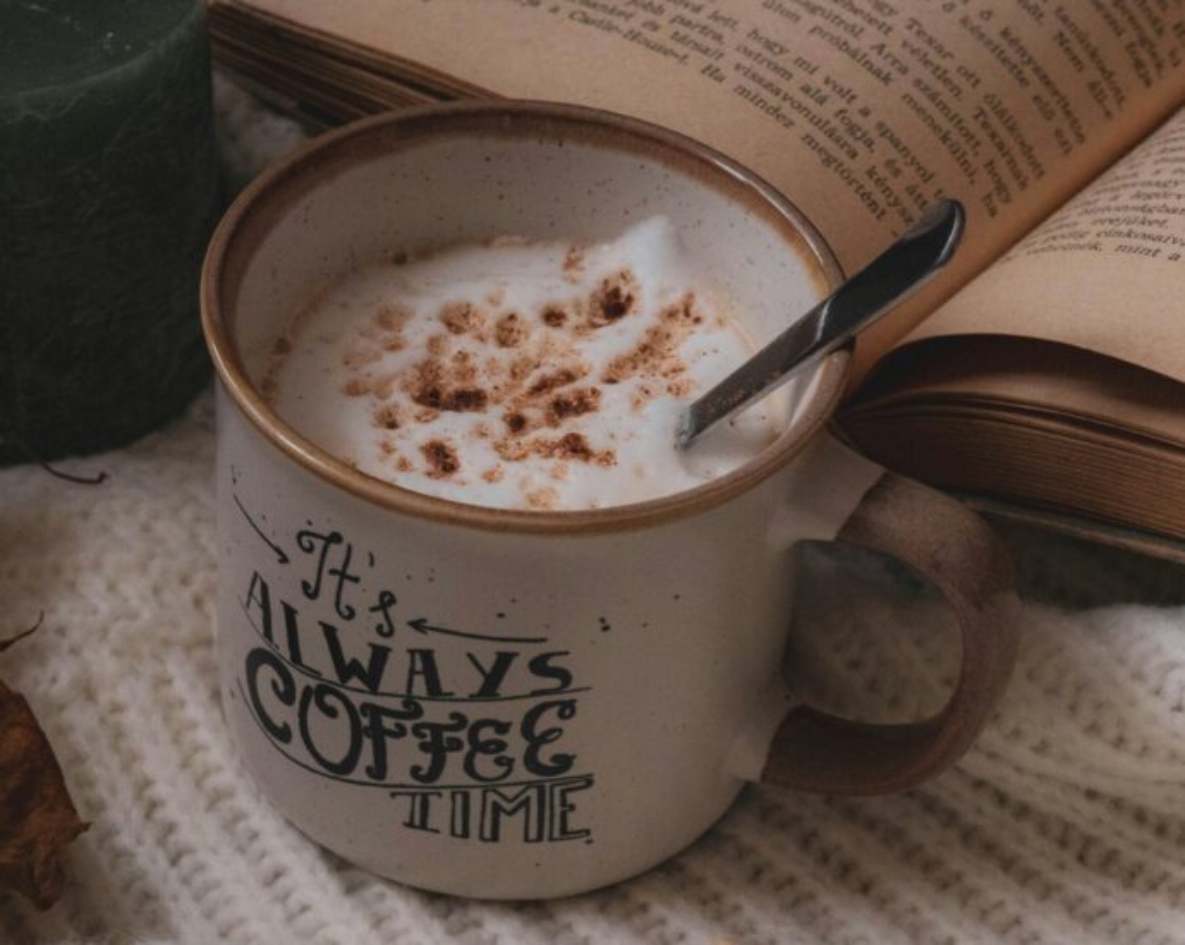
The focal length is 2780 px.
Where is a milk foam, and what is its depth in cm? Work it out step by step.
Location: (521, 373)
Endpoints: (268, 373), (773, 404)
Span in the image = √((773 − 268)² + (404 − 373)²) = 506 px
Real span ≈ 7.4 cm
Distance from the camera = focal length × real span / span in the image = 2780 × 7.4 / 506 = 40.7 cm
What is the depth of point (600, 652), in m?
0.378
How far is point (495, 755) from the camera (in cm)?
38.9
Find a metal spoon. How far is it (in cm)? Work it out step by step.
Location: (833, 320)
Endpoints: (675, 444), (964, 217)
Span in the image = √((964 − 675)² + (444 − 217)²) = 367 px
Real span ≈ 5.0 cm
Distance from the camera = focal length × real span / span in the image = 2780 × 5.0 / 367 = 37.9 cm
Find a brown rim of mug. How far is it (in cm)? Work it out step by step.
Location: (516, 126)
Endpoints: (206, 255), (845, 353)
Span in the image = √((845 − 206)² + (353 − 255)²) = 646 px
Real span ≈ 9.2 cm
Distance from the camera = focal length × real span / span in the image = 2780 × 9.2 / 646 = 39.6 cm
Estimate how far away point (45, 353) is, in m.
0.455
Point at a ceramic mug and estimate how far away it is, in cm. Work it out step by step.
Location: (546, 610)
Endpoints: (340, 129), (691, 837)
Span in the image = √((691 − 340)² + (837 − 129)²) = 790 px
Real span ≈ 11.1 cm
Distance from the camera = focal length × real span / span in the image = 2780 × 11.1 / 790 = 39.1 cm
